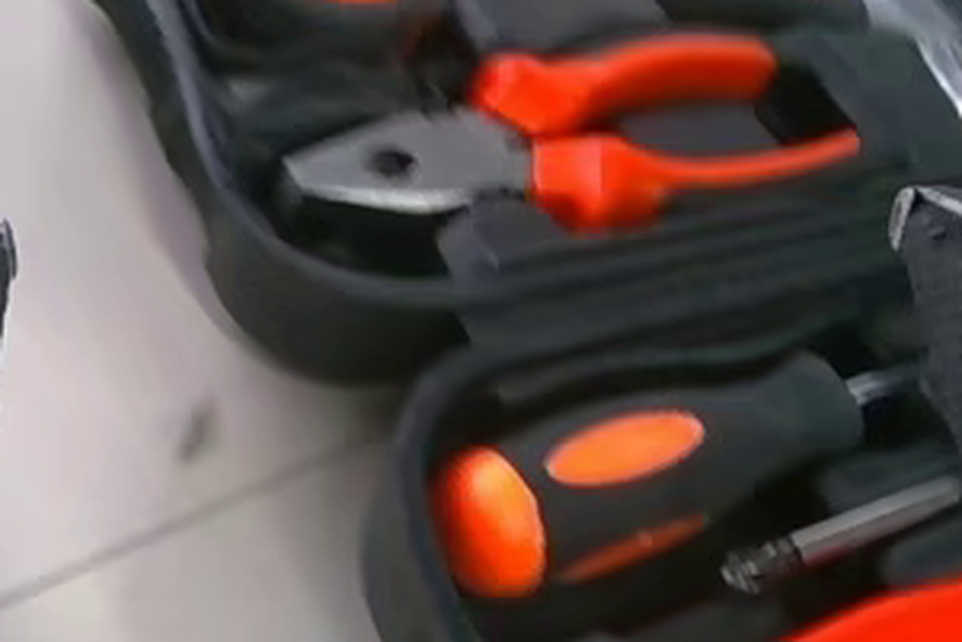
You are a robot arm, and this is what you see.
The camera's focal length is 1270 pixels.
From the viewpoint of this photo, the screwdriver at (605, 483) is 0.194 meters away.
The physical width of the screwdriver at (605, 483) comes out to 0.023 meters.
